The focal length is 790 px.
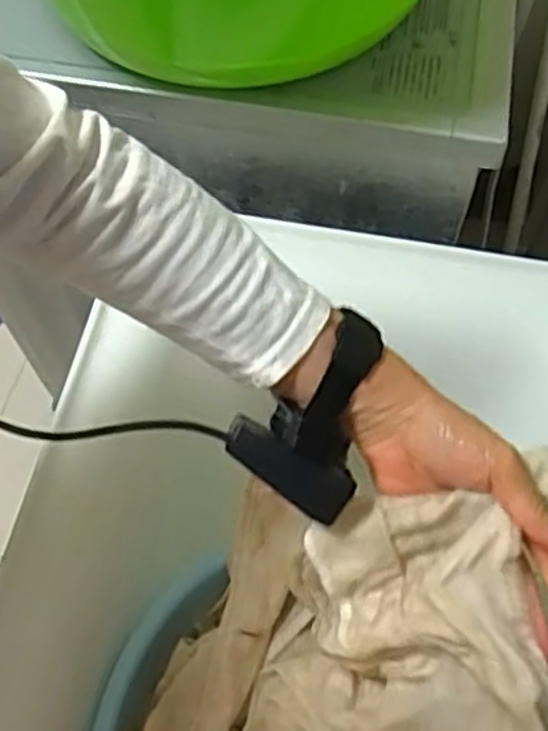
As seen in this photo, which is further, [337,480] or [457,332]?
[457,332]

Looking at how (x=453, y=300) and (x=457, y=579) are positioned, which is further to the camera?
(x=453, y=300)

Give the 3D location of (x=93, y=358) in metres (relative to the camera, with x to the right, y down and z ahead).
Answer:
(-0.137, -0.008, 0.602)

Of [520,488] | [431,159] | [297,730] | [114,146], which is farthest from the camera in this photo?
[431,159]

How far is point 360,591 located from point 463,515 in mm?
72

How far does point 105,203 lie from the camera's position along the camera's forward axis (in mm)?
364

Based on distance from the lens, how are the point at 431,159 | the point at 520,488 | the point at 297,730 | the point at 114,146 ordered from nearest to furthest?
the point at 114,146 < the point at 520,488 < the point at 297,730 < the point at 431,159

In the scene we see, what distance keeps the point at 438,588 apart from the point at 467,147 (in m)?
0.33

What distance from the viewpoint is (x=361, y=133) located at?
0.60m

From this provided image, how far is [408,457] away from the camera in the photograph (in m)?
0.44

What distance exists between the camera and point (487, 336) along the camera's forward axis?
0.62 meters

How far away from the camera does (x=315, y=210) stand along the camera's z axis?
700 mm

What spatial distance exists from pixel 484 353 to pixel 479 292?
0.160 feet

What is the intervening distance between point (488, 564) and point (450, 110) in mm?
330

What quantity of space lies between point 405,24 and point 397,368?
343 mm

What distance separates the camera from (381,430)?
0.44 metres

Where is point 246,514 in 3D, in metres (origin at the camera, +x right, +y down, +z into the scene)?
(-0.019, 0.095, 0.557)

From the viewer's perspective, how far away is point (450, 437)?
17.06 inches

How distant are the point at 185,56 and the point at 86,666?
0.44 m

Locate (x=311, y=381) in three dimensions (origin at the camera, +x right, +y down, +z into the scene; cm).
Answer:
(1.9, 0.6, 42.8)

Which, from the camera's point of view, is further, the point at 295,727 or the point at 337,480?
the point at 295,727

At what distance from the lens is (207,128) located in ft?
2.08

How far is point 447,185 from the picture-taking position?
633 millimetres
